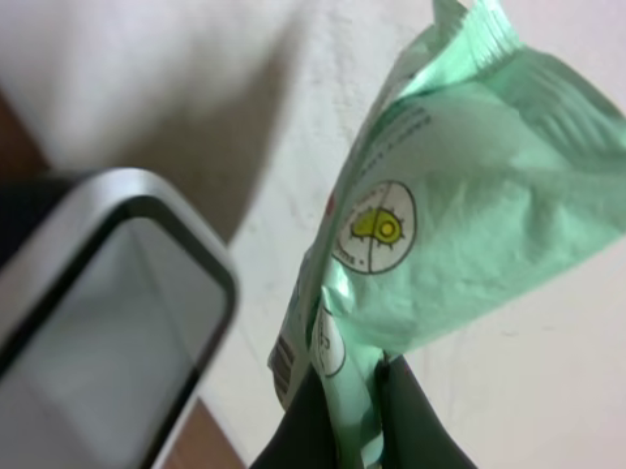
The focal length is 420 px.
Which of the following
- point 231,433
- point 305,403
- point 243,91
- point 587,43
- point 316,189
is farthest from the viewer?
point 231,433

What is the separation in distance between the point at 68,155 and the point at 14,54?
0.147 feet

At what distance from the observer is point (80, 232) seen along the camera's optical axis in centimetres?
11.5

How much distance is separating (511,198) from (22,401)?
12.0cm

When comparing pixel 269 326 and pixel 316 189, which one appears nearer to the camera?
pixel 316 189

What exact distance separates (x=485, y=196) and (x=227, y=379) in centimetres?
26.1

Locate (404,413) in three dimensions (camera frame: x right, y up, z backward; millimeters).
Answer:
(15, -29, -67)

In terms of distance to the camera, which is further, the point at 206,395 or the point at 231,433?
the point at 231,433

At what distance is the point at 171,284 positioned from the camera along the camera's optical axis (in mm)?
145

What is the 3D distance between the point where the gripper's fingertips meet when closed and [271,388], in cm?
21.4

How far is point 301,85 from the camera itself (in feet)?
0.559

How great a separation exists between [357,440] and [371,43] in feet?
0.451

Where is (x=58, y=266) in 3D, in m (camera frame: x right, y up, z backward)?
(-0.063, -0.008, -0.111)

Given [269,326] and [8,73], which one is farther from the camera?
[269,326]

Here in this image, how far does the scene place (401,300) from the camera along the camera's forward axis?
78 mm

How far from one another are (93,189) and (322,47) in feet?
0.315

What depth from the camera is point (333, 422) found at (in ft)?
0.231

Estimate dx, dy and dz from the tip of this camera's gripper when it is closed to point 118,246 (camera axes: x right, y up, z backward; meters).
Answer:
(-0.063, 0.031, -0.031)

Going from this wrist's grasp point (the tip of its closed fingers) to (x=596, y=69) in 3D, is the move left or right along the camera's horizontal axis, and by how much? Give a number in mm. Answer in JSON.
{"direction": "right", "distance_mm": 95}

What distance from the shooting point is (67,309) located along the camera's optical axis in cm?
11.4

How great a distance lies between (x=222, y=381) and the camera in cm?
29.5

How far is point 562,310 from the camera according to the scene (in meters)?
0.211

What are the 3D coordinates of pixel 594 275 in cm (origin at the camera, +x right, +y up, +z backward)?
(13.6, -2.0, -19.3)

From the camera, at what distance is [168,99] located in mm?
183

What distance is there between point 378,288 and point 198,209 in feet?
0.501

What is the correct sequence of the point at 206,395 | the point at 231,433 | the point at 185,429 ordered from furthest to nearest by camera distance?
the point at 231,433
the point at 206,395
the point at 185,429

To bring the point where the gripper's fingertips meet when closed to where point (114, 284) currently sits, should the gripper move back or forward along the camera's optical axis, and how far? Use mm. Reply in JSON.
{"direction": "forward", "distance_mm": 31}
